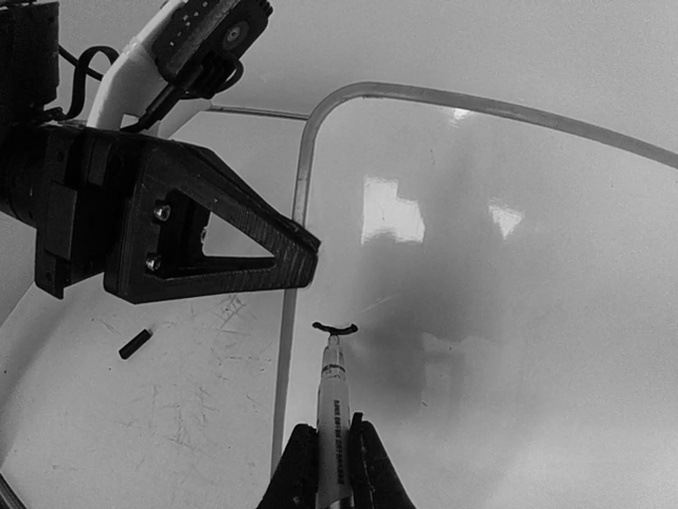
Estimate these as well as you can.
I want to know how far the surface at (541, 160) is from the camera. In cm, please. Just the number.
11.0
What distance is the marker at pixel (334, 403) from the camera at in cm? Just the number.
10.0
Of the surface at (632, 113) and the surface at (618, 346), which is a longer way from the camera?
surface at (632, 113)
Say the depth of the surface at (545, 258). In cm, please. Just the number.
11.8
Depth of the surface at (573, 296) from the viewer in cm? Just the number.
11.7
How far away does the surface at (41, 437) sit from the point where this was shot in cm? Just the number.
28.7
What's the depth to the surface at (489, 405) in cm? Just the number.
13.7
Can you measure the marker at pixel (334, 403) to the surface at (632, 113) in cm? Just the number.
57.9
